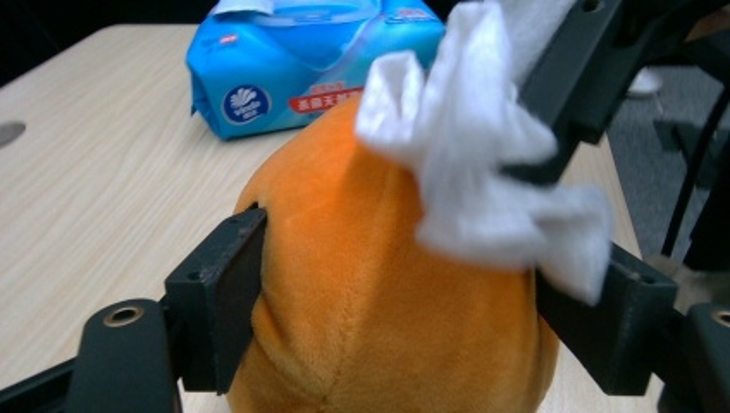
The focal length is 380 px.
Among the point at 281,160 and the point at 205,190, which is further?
the point at 205,190

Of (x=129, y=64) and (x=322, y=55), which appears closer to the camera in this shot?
(x=322, y=55)

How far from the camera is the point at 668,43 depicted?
7.7 cm

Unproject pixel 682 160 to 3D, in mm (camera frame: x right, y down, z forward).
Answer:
(958, -139, 1118)

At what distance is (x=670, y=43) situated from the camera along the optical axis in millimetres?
78

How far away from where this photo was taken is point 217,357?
0.067 meters

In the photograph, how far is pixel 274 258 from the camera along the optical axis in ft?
0.273

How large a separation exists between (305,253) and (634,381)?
6.6cm

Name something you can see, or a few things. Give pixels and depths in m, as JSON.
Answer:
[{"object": "plush", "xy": [362, 284], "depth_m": 0.084}]

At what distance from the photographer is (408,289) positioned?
0.278 ft

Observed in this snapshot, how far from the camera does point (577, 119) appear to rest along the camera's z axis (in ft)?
0.232

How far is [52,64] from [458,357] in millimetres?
570

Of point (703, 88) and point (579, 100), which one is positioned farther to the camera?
point (703, 88)

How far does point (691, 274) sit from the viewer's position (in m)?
0.311

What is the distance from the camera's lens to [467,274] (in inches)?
3.11

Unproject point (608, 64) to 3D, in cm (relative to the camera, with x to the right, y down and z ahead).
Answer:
(4.8, -2.8, 7.3)

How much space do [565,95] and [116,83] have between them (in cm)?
45.7
